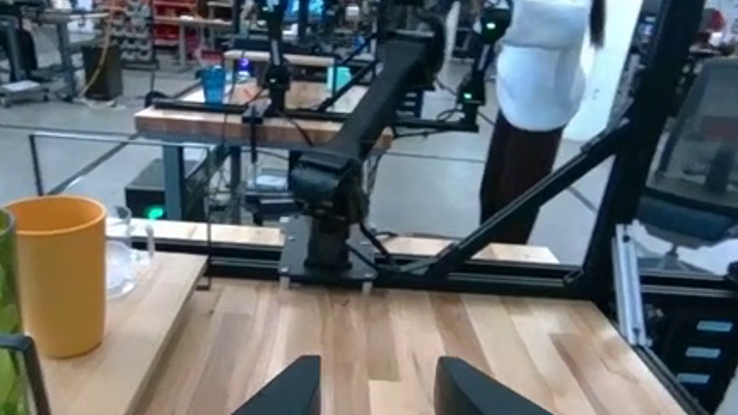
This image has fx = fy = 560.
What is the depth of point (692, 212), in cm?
242.2
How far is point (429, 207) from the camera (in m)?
3.291
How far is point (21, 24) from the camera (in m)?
4.912
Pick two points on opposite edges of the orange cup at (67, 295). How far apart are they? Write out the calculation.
Actual size ≈ 13.7 cm
Edges: (54, 196), (76, 355)
Size in the image = √((76 − 54)² + (355 − 196)²) = 161 px
